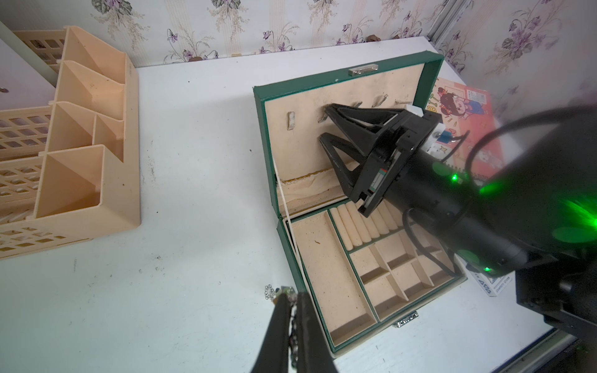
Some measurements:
How far does the camera sit from the box near 267,155? Measure in meters. Tell me briefly.
Answer:
Roughly 0.232 m.
Give the depth of pixel 99,175 relative to the camera. Measure in meters. Tell me briefly.
Answer:
Roughly 0.314 m from the viewpoint.
Which sits in front relative to the camera, pixel 232,199 or pixel 452,27? Tell me briefly.
Answer:
Pixel 232,199 is closer.
Need the farther of pixel 294,122 and pixel 50,283 from the camera. Tell me briefly.
Answer:
The more distant is pixel 50,283.
What is the distance between the box near 267,155 and pixel 50,283, measured point to point? Measure in meters. Tell me briefly.
Answer:
0.342 m or so.
For this photo, is pixel 210,97 or pixel 495,21 closer to the camera? Tell me briefly.
Answer:
Pixel 210,97 is the nearer one.
Please estimate how far pixel 232,199 lies from pixel 99,175. Measure in meters. Tell me briefly.
Answer:
Straight line: 0.195 m.
Could you work out the distance between pixel 210,97 and pixel 294,122? Measure in meters. Tell me briefly.
Answer:
Estimated: 0.300 m.
